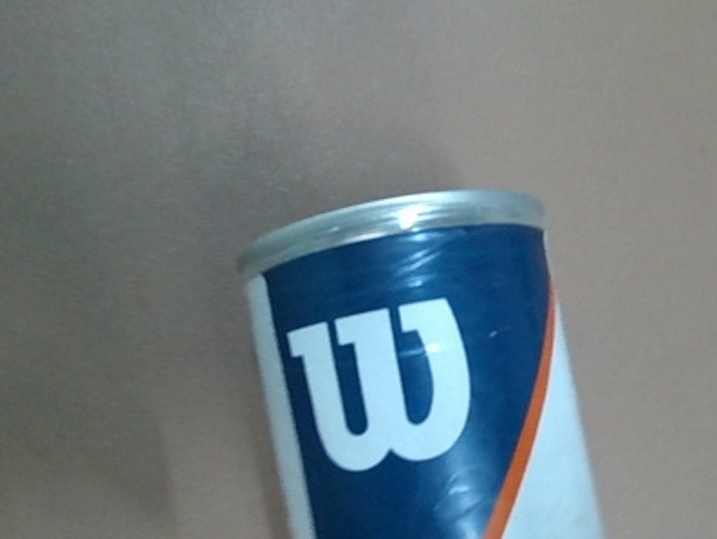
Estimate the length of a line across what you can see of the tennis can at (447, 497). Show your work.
True size ≈ 6.4 cm
Opposite edges: (291, 526), (590, 472)
Size in the image = √((590 - 291)² + (526 - 472)²) = 304 px
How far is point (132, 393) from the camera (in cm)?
19.8
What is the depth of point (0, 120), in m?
0.194
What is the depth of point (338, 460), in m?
0.138
